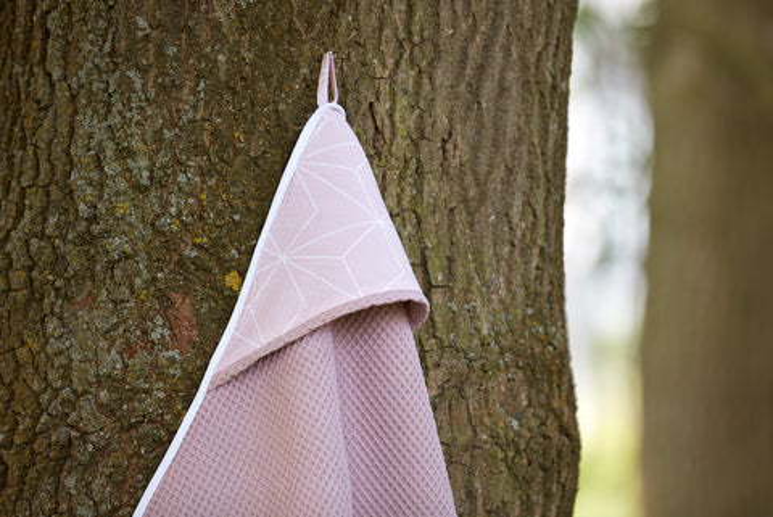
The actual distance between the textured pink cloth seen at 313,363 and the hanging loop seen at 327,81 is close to 0.245 meters.
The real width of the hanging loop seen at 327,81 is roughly 0.013 meters.
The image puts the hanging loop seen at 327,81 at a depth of 0.916 meters.
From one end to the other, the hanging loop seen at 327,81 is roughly 0.046 meters.
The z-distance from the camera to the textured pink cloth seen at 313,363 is 0.857 meters.
